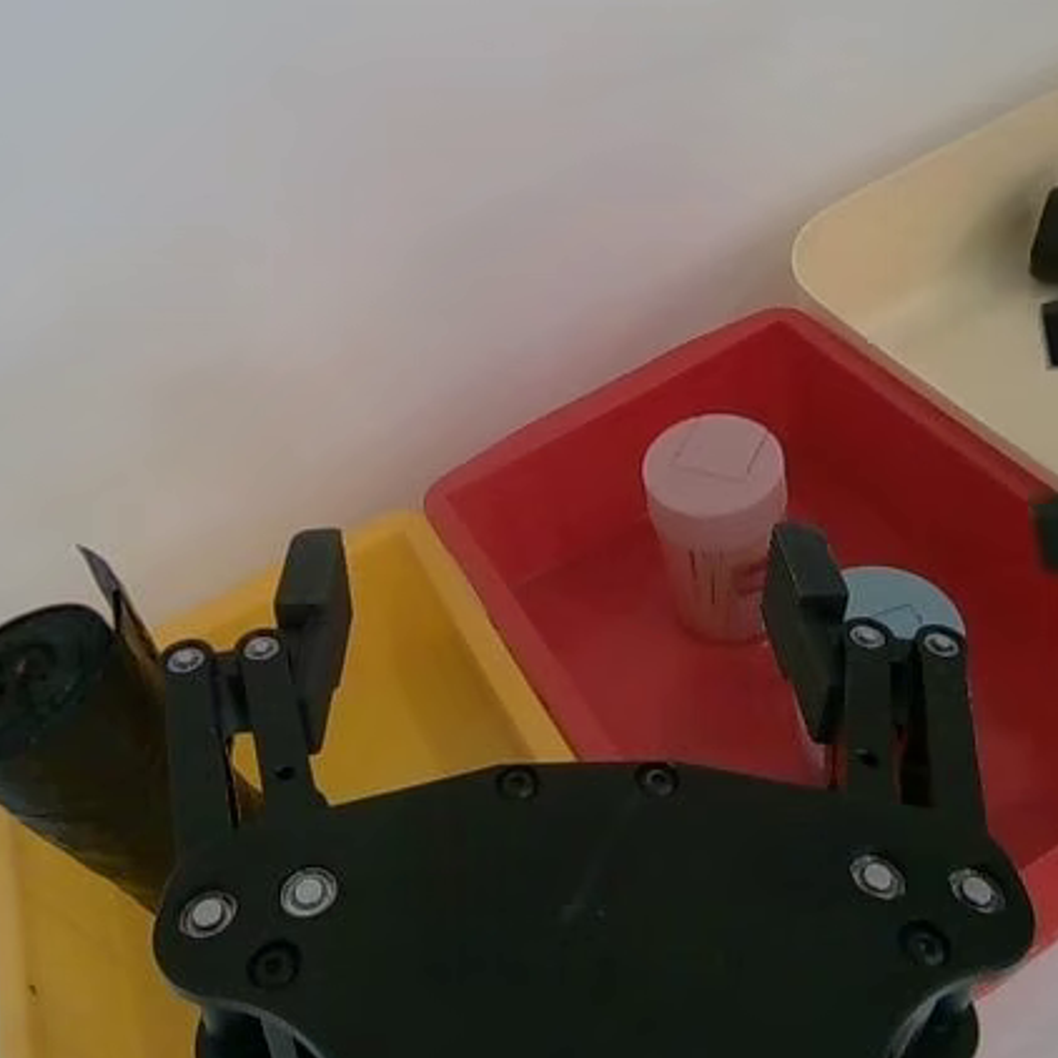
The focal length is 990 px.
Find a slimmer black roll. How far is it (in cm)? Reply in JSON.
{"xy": [48, 725], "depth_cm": 22.4}
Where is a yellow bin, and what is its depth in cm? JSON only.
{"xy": [432, 703], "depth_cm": 40.4}
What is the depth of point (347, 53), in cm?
34.5
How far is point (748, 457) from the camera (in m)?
0.35
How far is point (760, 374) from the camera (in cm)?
43.3
